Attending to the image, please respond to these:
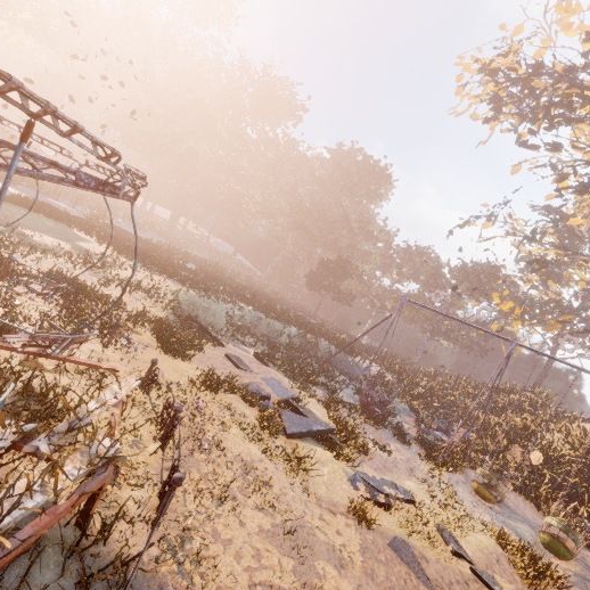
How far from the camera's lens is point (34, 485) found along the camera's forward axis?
3604 mm

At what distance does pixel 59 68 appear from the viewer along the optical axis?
6709 centimetres

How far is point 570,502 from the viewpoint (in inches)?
674

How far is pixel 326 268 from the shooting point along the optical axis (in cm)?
4368

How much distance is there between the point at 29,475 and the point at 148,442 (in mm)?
3223

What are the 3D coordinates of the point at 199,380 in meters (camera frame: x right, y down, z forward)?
(-2.62, 2.36, 10.05)

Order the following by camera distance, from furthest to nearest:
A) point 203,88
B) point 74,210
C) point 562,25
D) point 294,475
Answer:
point 203,88 > point 74,210 > point 562,25 > point 294,475

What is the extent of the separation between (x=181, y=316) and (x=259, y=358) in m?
4.06

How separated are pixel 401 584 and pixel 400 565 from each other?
0.56m

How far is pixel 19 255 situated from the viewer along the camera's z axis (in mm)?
12961

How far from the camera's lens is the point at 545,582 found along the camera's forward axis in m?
8.82

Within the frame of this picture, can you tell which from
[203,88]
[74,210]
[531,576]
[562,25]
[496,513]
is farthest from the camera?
[203,88]

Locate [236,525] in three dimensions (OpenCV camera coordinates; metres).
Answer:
(-0.88, 3.46, 5.51)

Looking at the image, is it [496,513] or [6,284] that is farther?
[496,513]

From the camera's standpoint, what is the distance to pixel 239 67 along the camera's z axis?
58635 millimetres

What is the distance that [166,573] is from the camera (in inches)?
168

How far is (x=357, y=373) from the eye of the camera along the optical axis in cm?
2553

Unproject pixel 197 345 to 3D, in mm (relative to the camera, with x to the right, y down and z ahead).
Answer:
(-3770, 1954, 14133)

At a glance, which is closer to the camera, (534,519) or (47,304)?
(47,304)

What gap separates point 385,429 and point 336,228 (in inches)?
1686

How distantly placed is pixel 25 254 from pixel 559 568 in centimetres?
2146

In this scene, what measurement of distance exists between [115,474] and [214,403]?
4.11 metres
